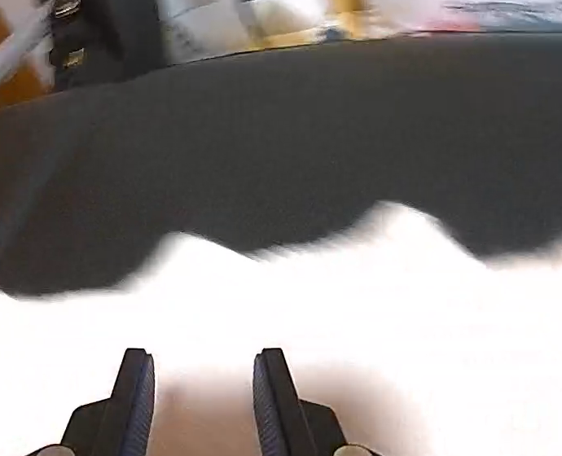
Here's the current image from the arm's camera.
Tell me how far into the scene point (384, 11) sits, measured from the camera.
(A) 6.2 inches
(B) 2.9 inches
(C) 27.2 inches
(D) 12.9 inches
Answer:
(C) 27.2 inches
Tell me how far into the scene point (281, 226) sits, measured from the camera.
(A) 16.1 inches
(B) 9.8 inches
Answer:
(B) 9.8 inches
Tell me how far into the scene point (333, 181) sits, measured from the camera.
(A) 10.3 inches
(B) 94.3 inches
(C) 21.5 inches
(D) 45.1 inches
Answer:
(A) 10.3 inches
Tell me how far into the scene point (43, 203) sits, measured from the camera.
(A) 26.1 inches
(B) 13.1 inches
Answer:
(B) 13.1 inches
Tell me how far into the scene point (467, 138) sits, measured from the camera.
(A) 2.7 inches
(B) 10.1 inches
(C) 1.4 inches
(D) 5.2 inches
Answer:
(B) 10.1 inches
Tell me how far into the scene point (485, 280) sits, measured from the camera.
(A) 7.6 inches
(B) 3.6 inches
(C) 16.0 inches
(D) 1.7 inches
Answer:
(A) 7.6 inches
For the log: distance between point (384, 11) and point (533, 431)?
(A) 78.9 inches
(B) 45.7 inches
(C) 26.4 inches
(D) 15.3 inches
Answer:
(C) 26.4 inches
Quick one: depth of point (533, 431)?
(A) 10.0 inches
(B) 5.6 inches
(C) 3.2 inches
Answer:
(B) 5.6 inches
